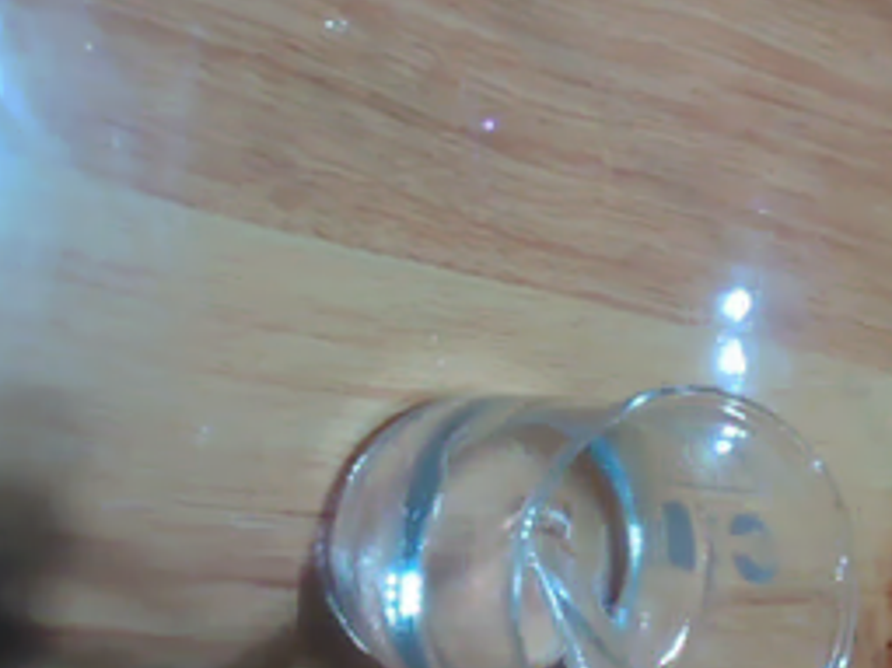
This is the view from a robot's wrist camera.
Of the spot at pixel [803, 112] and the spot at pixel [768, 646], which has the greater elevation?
spot at pixel [768, 646]
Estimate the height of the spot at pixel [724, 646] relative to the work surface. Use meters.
0.030
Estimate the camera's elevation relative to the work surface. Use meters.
0.355
